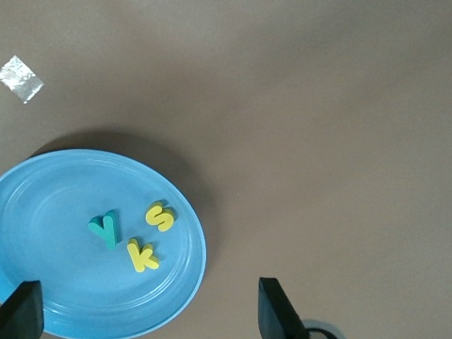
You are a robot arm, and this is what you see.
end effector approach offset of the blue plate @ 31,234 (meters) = 0.155
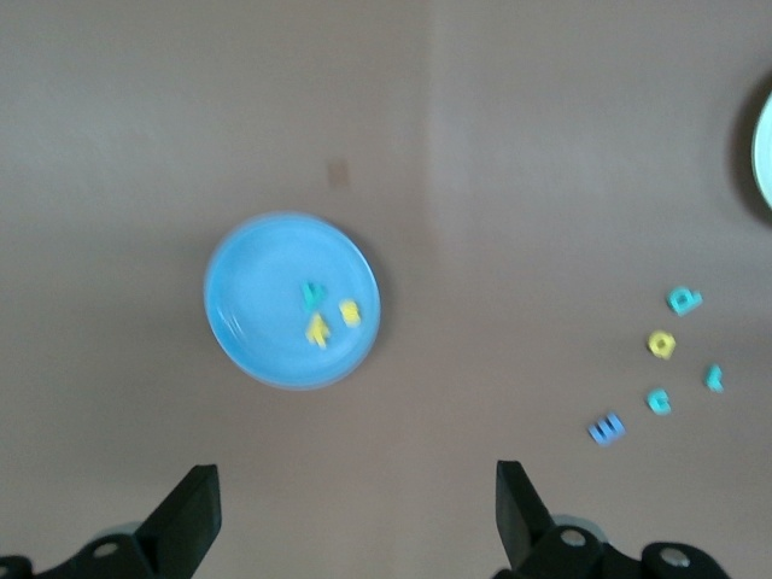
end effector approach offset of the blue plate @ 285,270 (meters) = 0.381
